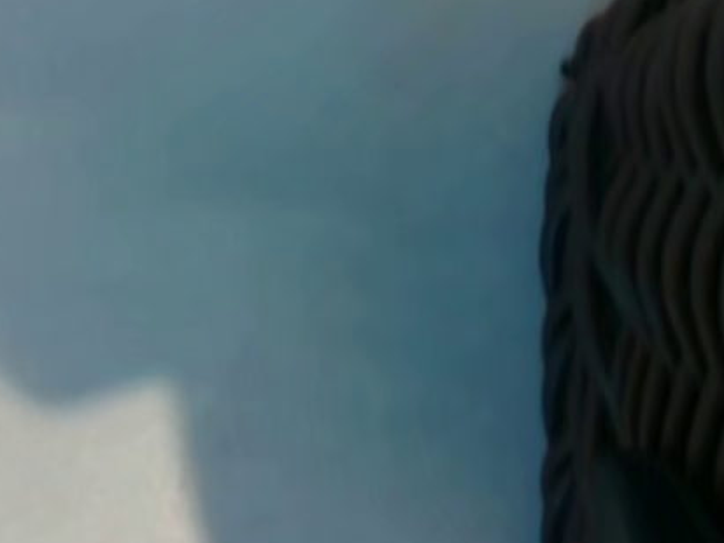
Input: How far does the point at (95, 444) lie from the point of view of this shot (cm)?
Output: Around 13 cm.
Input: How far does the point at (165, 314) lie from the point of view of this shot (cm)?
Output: Around 13 cm.
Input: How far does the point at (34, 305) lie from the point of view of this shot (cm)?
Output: Around 12 cm.
